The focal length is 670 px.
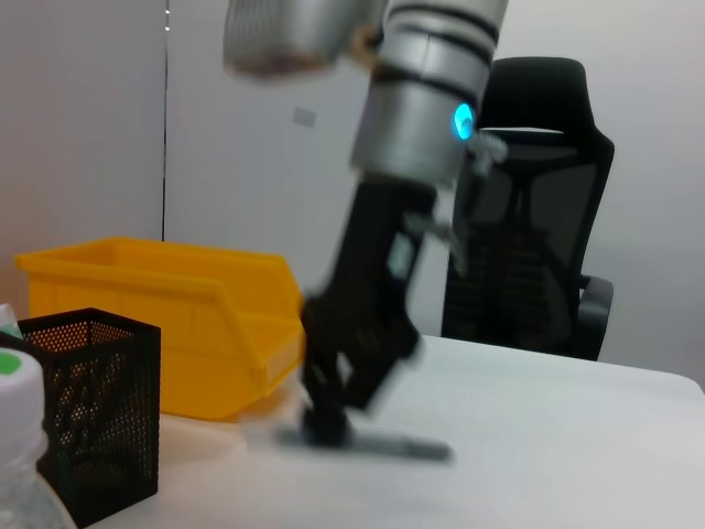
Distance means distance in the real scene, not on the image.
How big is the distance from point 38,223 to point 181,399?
0.236 metres

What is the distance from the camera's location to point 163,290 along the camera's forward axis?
52.4 centimetres

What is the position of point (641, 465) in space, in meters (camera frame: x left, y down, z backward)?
(-0.232, 0.155, -0.529)

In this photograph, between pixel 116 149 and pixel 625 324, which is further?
pixel 625 324

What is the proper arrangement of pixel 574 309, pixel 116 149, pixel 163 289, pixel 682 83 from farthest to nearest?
pixel 682 83, pixel 574 309, pixel 116 149, pixel 163 289

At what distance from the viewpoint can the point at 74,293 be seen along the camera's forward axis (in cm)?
54.8

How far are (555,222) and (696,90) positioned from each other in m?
1.007

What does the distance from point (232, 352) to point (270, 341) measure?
0.115 metres

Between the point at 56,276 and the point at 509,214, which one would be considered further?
the point at 509,214

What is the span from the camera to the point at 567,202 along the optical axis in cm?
180.7

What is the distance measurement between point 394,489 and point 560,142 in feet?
5.041

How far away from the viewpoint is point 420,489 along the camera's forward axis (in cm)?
46.6

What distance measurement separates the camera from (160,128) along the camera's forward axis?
0.904 m

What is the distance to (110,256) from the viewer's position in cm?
66.8

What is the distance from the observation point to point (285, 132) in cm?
88.7

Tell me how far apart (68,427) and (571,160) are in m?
1.655

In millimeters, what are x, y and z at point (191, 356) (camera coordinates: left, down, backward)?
(122, 71, -535)

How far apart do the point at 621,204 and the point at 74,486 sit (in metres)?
2.474

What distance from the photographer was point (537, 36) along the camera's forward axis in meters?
2.436

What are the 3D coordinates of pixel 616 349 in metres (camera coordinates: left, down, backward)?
(-1.066, 0.325, -2.659)

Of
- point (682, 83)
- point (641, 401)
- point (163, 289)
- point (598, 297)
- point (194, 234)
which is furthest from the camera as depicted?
point (682, 83)

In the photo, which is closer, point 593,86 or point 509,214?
point 509,214

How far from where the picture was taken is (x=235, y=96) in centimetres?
89.4
